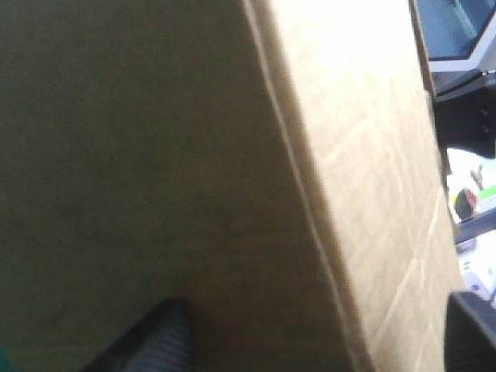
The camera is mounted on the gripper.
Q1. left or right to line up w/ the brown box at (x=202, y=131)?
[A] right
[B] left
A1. [B] left

